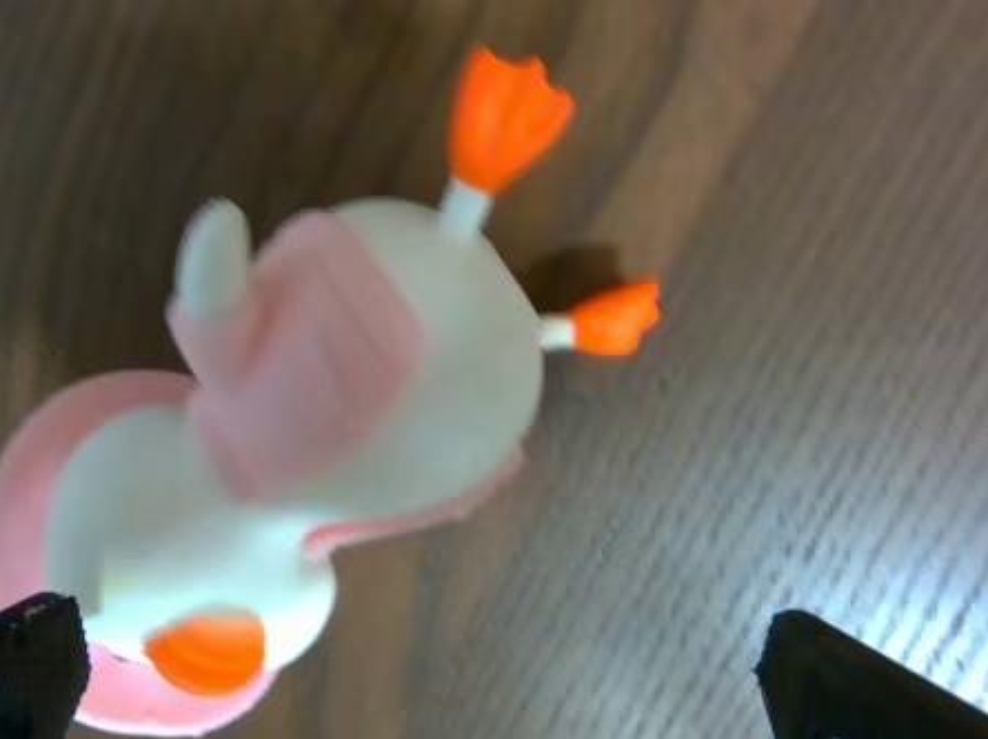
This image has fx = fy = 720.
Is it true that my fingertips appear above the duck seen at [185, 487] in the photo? no
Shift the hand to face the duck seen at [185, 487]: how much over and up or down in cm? 3.6 left, 1.2 up
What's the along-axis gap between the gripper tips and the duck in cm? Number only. 2.3
